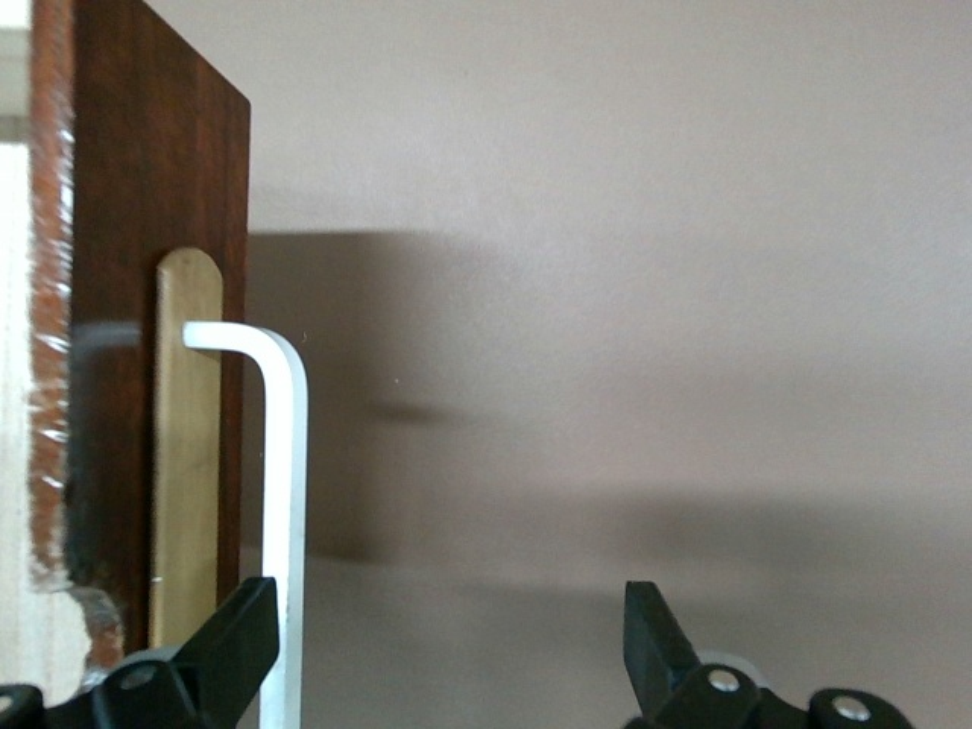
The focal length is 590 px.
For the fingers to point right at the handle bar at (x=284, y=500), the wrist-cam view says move up.
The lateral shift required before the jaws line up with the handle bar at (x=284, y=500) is 46 millimetres left.
